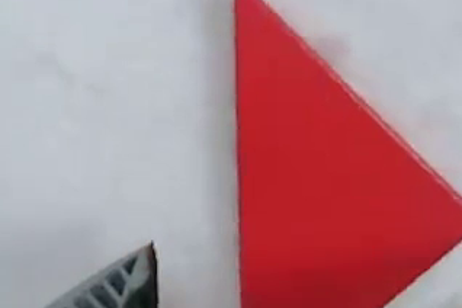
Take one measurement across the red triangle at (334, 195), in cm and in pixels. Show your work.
Real size: about 4.5 cm
Endpoints: (237, 198), (457, 193)
Size in pixels = sqrt((457 - 237)^2 + (198 - 193)^2) = 220 px
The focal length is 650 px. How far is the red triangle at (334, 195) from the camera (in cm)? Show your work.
Depth = focal length * real size / size in pixels = 650 * 4.5 / 220 = 13.3 cm
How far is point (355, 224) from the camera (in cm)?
13.6
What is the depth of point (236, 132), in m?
0.141
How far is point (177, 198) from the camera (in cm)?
14.7
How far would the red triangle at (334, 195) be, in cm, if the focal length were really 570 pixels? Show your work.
Depth = focal length * real size / size in pixels = 570 * 4.5 / 220 = 11.7 cm
